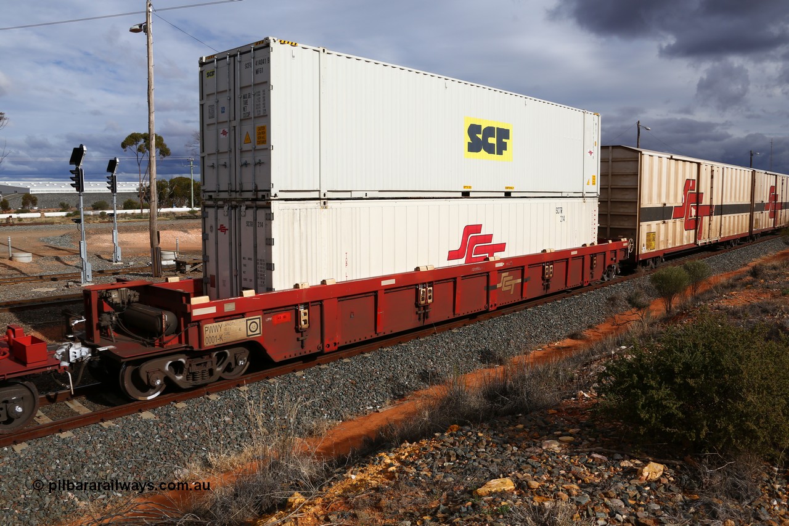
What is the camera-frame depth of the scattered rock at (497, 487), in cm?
420.7
